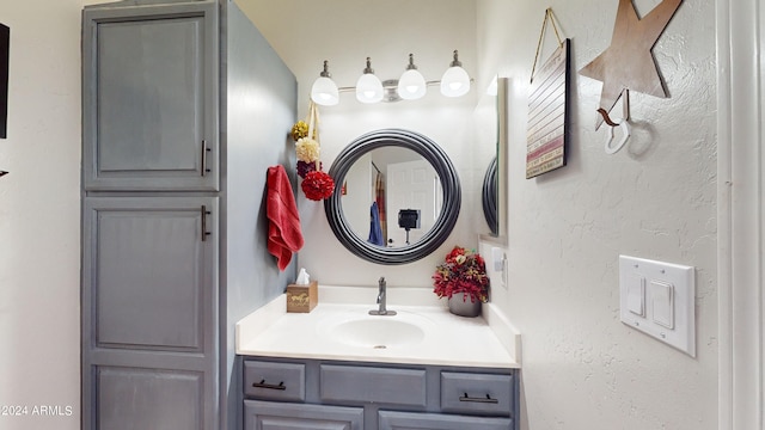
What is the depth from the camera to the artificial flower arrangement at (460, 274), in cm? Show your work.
Opposite edges: (431, 277), (488, 277)
True size across the line of sight ≈ 27.5 cm
Size in the image = 488 - 431 = 57 px
Focal length ≈ 320 px
Distance from the camera = focal length * true size / size in the image = 320 * 27.5 / 57 = 154.4 cm
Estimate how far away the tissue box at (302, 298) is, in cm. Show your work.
Opposite edges: (301, 284), (301, 313)
True size across the line of sight ≈ 14.4 cm
Size in the image = 313 - 284 = 29 px
Distance from the camera = focal length * true size / size in the image = 320 * 14.4 / 29 = 158.9 cm
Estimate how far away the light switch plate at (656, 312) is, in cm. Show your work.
Opposite edges: (683, 265), (684, 353)
True size across the line of sight ≈ 12.6 cm
Size in the image = sqrt((684 - 683)^2 + (353 - 265)^2) = 88 px
Distance from the camera = focal length * true size / size in the image = 320 * 12.6 / 88 = 45.8 cm
